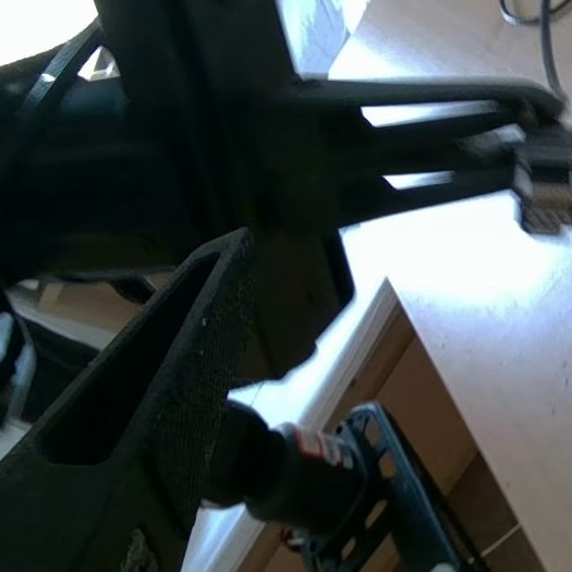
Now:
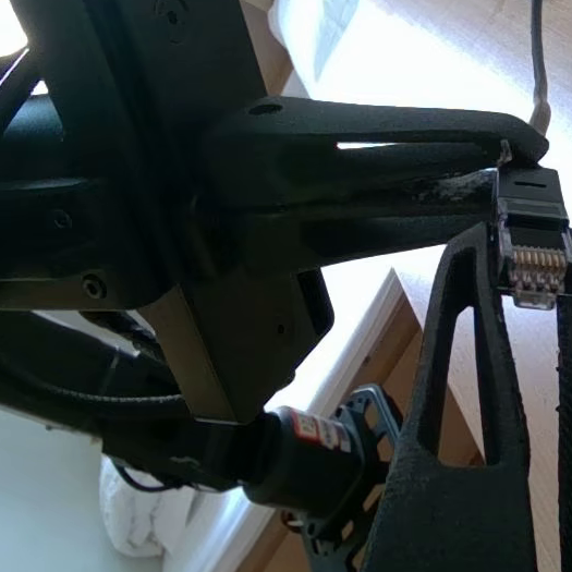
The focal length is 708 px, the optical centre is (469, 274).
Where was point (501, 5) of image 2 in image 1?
[498, 33]
